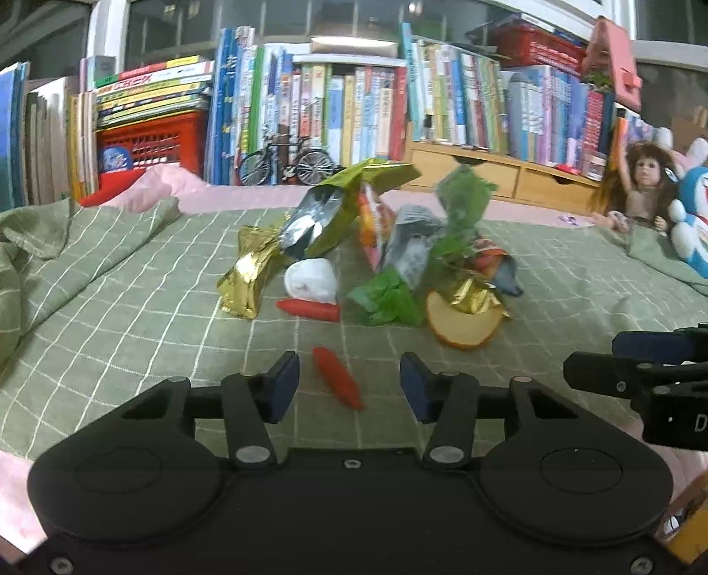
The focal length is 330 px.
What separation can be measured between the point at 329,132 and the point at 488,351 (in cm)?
51.0

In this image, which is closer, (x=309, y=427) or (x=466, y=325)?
(x=309, y=427)

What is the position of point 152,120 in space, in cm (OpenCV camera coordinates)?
(-34.1, -27.2, 44.5)

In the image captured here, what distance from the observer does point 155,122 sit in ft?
1.46

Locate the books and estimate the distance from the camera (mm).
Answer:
(354, 110), 555 mm

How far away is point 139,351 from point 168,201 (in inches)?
9.48

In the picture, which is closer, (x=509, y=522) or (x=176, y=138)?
(x=509, y=522)

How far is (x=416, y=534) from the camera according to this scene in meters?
0.04

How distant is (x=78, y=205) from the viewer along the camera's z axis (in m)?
0.30

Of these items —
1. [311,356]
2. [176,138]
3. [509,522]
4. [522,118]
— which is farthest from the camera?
[522,118]

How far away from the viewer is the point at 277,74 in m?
0.49

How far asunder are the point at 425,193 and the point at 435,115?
0.17 m

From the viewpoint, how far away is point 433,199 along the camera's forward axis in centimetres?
54.2

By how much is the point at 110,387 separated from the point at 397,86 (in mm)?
591

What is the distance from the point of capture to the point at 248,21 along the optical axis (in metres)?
0.63

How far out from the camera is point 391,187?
0.881ft

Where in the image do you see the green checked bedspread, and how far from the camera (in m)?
[132,283], 0.240 m

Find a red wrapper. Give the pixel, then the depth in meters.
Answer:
(309,308), 0.219 meters

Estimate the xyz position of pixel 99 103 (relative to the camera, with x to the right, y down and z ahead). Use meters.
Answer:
(-0.472, -0.329, 0.414)

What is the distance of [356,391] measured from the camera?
6.62 inches
